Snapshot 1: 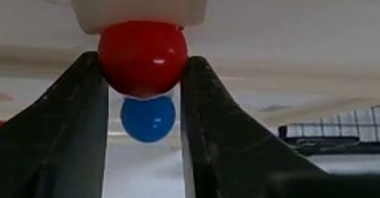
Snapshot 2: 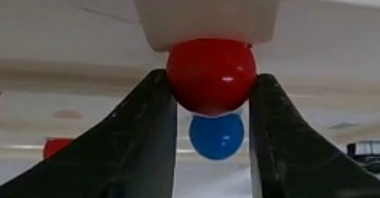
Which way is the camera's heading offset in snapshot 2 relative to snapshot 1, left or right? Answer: Left.
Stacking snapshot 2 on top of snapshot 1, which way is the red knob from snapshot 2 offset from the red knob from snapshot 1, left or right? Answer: Right.
